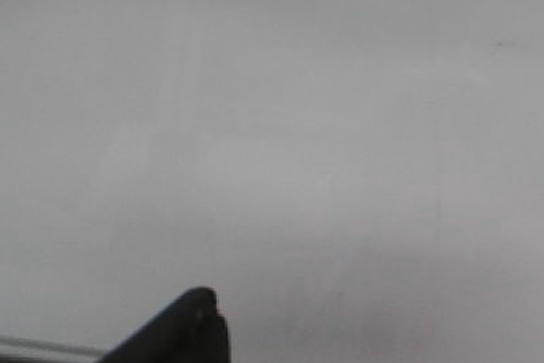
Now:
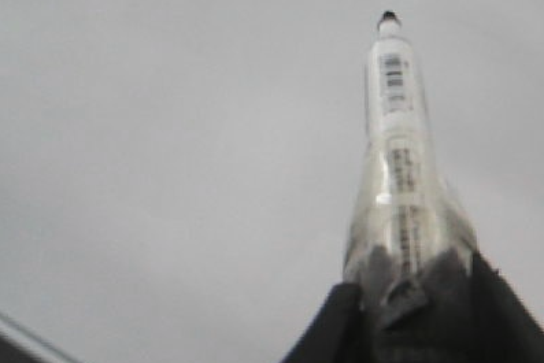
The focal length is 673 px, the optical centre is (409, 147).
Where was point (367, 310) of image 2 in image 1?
on the gripper
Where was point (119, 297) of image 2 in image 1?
out of view
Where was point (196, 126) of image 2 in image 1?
out of view
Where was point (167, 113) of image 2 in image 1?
out of view
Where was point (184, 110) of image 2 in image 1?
out of view
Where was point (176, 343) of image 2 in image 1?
out of view
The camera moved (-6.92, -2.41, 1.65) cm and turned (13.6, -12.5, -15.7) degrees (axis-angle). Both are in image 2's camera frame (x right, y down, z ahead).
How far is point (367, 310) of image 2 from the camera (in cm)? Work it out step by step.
Match in image 1: it moves with the camera, so can't triangulate
Depth ≈ 10.5 cm
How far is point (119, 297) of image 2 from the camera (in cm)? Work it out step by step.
Match in image 1: out of view, so can't triangulate
Depth ≈ 42.4 cm
